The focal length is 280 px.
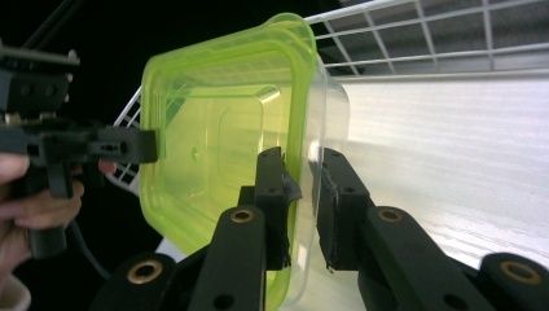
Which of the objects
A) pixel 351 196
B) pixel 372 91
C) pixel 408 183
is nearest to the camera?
pixel 351 196

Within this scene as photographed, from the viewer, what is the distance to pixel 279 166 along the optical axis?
0.300ft

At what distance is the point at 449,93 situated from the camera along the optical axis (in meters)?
0.15

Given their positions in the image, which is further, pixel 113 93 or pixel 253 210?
pixel 113 93

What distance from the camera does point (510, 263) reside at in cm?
5.4

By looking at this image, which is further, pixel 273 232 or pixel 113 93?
pixel 113 93

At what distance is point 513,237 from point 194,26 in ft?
4.29

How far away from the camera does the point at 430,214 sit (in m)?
0.13

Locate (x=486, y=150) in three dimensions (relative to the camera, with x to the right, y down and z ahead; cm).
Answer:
(9.6, -0.2, 12.7)

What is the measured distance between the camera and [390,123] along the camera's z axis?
6.41 inches

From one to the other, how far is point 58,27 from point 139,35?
0.812ft

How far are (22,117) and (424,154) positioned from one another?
0.28m

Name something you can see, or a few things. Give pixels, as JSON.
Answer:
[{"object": "container", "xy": [214, 130]}]

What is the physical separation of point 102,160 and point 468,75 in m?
0.23

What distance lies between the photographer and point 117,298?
0.05 meters

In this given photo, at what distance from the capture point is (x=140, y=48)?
107.3 cm

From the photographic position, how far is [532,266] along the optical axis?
5.3 centimetres

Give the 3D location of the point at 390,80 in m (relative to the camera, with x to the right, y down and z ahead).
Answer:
(0.074, -0.047, 0.178)
